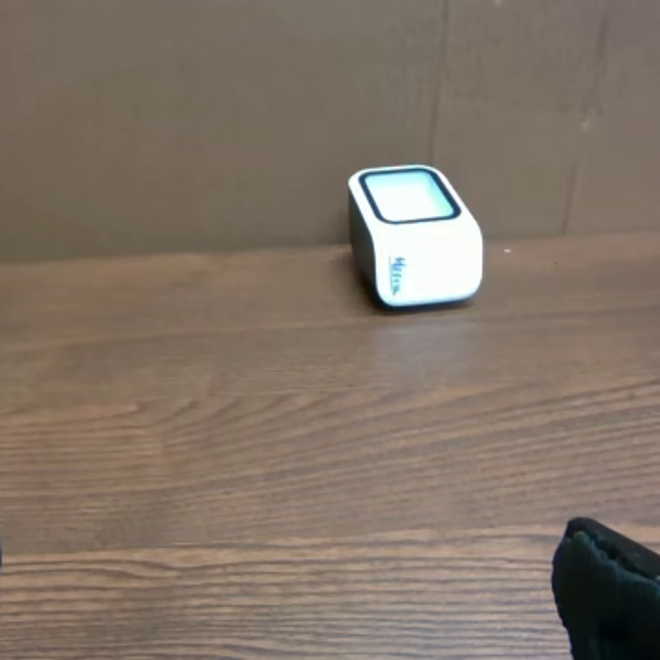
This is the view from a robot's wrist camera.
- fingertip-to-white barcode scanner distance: 41.0 centimeters
